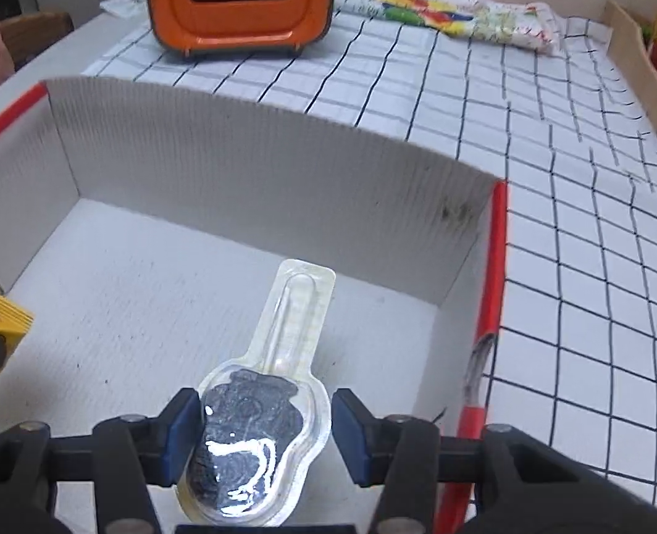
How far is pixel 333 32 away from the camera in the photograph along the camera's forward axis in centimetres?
52.7

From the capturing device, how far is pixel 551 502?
0.059 metres

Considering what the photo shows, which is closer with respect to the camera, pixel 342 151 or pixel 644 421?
pixel 342 151

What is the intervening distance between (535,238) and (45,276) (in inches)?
14.36

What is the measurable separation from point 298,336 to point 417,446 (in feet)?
0.293

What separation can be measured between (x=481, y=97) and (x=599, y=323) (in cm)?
27.9

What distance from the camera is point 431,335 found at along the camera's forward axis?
274mm

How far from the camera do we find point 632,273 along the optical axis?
0.333m

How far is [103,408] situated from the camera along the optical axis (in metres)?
0.222

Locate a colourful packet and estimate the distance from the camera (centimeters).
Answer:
(450, 13), 58.4 centimeters

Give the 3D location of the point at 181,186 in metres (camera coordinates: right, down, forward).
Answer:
(-0.093, -0.052, 0.279)

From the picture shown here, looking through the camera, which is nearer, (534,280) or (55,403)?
(55,403)

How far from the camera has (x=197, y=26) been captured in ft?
1.372

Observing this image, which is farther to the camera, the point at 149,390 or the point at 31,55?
the point at 31,55

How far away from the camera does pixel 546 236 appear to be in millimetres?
344

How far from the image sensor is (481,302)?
169mm

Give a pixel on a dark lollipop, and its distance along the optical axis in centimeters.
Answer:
(254, 426), 13.7 centimeters

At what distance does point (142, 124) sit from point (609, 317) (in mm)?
352

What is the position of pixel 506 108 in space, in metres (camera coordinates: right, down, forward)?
(0.196, -0.171, 0.453)
